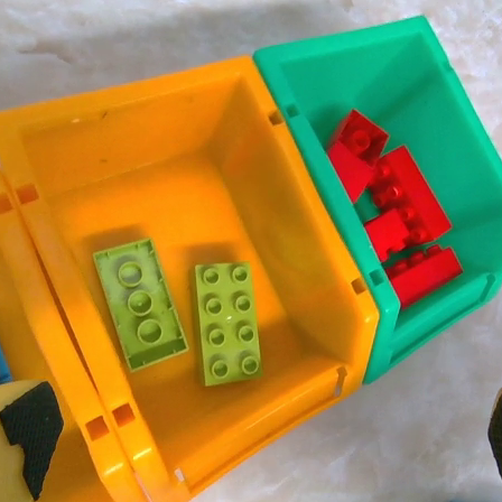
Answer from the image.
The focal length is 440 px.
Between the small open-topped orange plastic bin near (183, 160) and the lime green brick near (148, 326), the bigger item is the small open-topped orange plastic bin.
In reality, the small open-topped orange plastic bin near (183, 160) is 4.7 inches wide.
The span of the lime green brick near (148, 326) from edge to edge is 1.2 inches.
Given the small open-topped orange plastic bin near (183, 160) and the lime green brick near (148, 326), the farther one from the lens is the small open-topped orange plastic bin.
